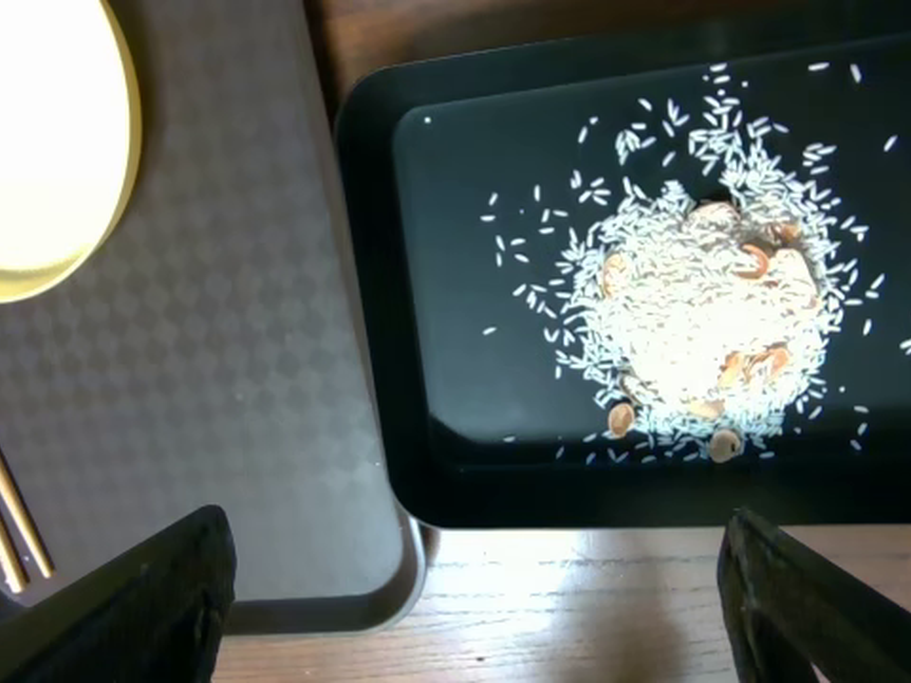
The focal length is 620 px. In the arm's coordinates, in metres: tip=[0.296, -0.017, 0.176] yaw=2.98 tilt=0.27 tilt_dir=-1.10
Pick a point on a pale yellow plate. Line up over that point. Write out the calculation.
Pale yellow plate: pixel (4, 107)
Going straight down, the gripper lands at: (539, 332)
Gap right in the picture ≈ -0.252 m
Gap up in the picture ≈ 0.099 m
Picture right, in the arm's axes = (cos(yaw), sin(yaw)) = (cos(2.98), sin(2.98)) = (-0.987, 0.161)
Picture up, in the arm's axes = (-sin(yaw), cos(yaw)) = (-0.161, -0.987)
Move = gap right * picture right + gap up * picture up = -0.252 * (-0.987, 0.161) + 0.099 * (-0.161, -0.987) = (0.233, -0.138) m
New position = tip + move = (0.296, -0.017) + (0.233, -0.138) = (0.529, -0.155) m
Distance to move = sqrt(0.233^2 + (-0.138)^2) = 0.271 m
Lined up before moving (within 0.02 m)? 0.271 >= 0.02, so no
